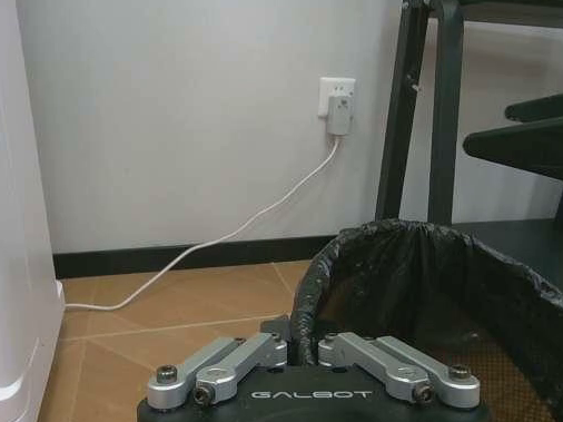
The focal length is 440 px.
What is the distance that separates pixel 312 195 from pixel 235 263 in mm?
247

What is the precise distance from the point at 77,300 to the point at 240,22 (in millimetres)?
648

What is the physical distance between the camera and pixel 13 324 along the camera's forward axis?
44.5 centimetres

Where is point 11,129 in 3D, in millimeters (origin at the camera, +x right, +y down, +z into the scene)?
(-306, -92, 492)

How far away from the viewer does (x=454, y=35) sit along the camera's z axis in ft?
2.491

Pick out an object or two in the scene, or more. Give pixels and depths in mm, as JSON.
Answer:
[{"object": "wall plug", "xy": [338, 114], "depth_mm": 975}]

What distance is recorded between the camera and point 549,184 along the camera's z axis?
125.9 cm

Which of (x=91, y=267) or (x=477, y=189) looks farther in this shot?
(x=477, y=189)

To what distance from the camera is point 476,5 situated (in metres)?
0.757

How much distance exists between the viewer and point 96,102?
86.1 centimetres

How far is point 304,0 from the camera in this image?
0.910m

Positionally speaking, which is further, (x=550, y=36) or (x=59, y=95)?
(x=550, y=36)

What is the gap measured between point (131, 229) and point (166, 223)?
0.076m

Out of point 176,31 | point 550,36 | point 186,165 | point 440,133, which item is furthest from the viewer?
point 550,36

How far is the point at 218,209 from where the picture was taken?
100.6 centimetres

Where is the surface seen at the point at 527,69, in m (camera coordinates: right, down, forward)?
(0.620, -0.355, 1.117)

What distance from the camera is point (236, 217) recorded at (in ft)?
3.366

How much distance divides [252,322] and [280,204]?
320 mm
